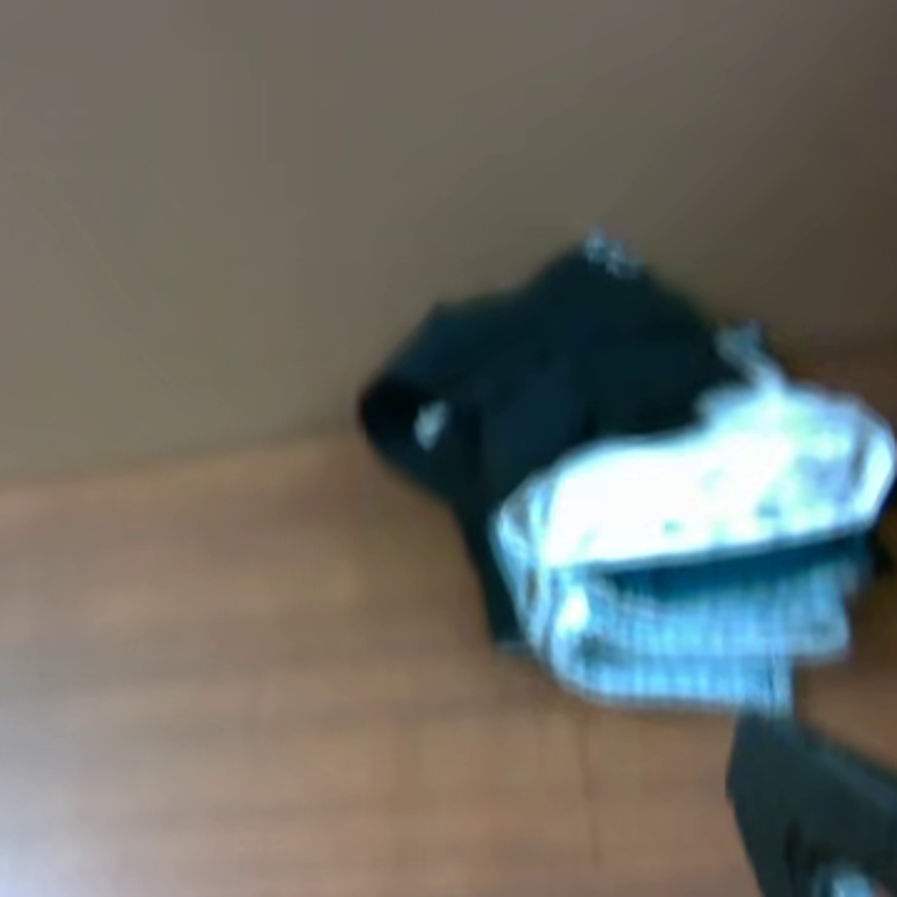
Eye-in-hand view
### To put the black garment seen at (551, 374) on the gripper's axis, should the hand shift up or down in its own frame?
down

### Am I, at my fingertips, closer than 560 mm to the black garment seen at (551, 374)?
yes

